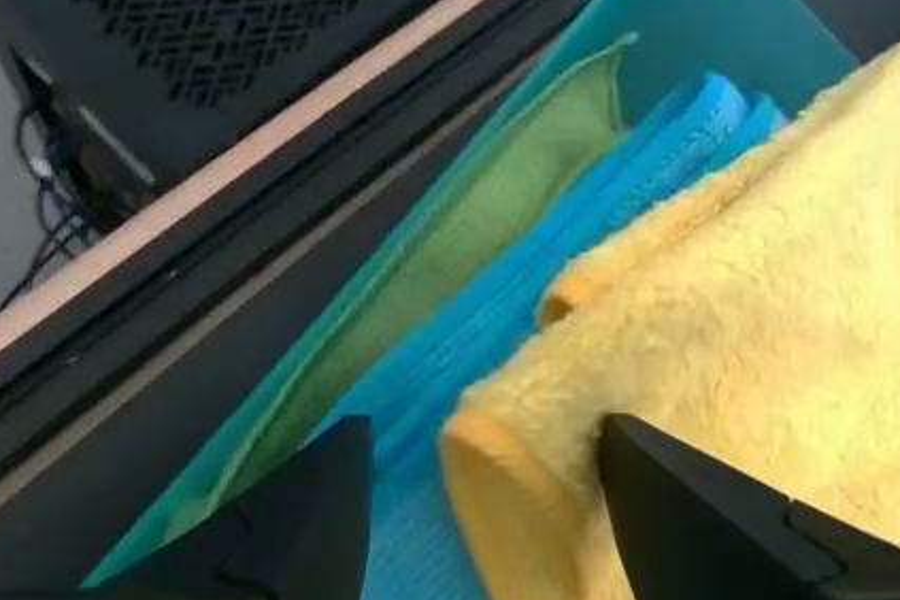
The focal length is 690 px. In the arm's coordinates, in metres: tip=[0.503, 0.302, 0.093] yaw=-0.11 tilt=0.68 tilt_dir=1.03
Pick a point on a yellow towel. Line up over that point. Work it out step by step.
Yellow towel: at (818, 320)
Going straight down, the gripper lands at: (492, 450)
Gap right in the picture ≈ 0.068 m
Gap up in the picture ≈ 0.026 m
Picture right, in the arm's axes = (cos(yaw), sin(yaw)) = (cos(-0.11), sin(-0.11)) = (0.994, -0.110)
Picture up, in the arm's axes = (-sin(yaw), cos(yaw)) = (0.110, 0.994)
Move = gap right × picture right + gap up × picture up = 0.068 × (0.994, -0.110) + 0.026 × (0.110, 0.994) = (0.070, 0.018) m
New position = tip + move = (0.503, 0.302) + (0.070, 0.018) = (0.573, 0.320) m
Distance to move = √(0.070² + 0.018²) = 0.072 m
Already lined up (within 0.02 m)? 0.072 ≥ 0.02, so no
